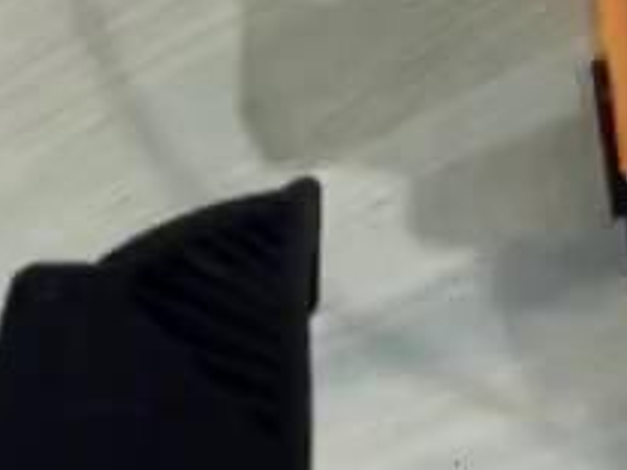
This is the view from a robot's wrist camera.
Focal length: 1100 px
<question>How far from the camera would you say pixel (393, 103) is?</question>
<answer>~29.8 centimetres</answer>
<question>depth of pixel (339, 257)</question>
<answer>~31.8 centimetres</answer>
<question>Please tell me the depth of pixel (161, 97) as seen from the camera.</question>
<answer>~30.8 centimetres</answer>
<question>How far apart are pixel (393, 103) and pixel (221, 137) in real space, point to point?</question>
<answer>~5.0 centimetres</answer>
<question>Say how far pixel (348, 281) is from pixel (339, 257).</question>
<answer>~0.8 centimetres</answer>
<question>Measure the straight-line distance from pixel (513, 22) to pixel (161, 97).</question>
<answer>~10.0 centimetres</answer>
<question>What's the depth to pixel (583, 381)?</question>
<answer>~32.2 centimetres</answer>
